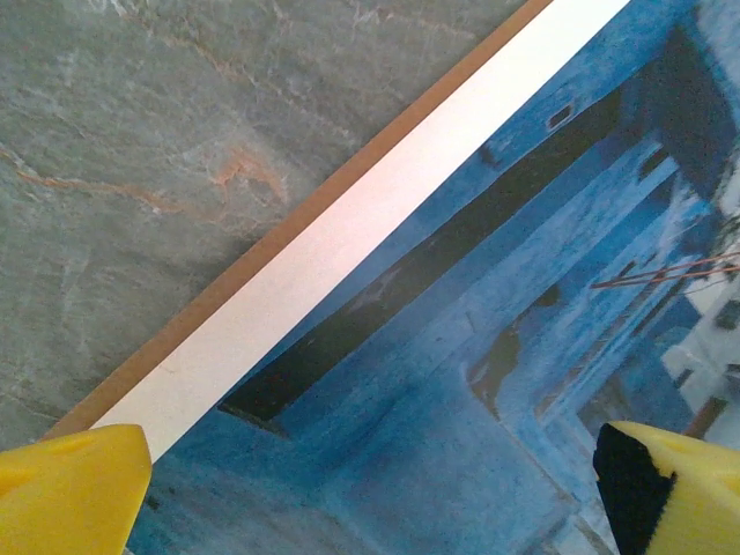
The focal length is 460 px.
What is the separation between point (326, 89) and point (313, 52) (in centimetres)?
1.1

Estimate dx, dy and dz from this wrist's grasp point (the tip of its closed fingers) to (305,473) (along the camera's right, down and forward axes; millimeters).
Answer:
(-17, 18, 28)

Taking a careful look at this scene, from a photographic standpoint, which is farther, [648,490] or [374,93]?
[374,93]

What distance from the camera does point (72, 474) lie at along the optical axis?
0.241 feet

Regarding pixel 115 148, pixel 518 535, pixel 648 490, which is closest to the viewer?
pixel 648 490

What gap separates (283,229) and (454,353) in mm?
60

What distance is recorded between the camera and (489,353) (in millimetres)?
135

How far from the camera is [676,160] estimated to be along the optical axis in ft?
0.495

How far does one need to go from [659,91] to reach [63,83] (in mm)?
177

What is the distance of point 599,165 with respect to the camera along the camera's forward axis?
0.144 meters

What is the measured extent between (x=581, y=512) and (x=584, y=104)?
0.129 metres

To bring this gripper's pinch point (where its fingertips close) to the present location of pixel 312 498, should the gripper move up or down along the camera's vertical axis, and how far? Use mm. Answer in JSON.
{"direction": "down", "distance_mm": 25}

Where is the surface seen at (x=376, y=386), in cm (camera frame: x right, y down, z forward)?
(0.3, 3.0, 12.6)

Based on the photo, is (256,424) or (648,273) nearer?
(256,424)

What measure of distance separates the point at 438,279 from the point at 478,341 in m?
0.022

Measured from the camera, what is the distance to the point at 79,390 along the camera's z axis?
11.2 centimetres

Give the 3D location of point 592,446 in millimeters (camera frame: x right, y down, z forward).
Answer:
(72, 53, 143)

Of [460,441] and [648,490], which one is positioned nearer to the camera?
[648,490]

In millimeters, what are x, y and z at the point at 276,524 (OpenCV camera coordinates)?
(-23, 65, 120)

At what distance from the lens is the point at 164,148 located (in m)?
0.116

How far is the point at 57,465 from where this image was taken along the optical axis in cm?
7.3

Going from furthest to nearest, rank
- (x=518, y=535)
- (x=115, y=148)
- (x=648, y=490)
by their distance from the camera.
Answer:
(x=518, y=535) > (x=115, y=148) > (x=648, y=490)

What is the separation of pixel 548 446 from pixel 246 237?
0.361 ft

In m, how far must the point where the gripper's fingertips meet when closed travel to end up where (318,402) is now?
0.032

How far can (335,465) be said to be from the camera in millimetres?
124

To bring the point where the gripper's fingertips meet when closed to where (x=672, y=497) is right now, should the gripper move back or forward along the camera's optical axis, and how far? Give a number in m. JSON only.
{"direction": "back", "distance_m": 0.023}

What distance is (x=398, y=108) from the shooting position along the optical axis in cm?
13.0
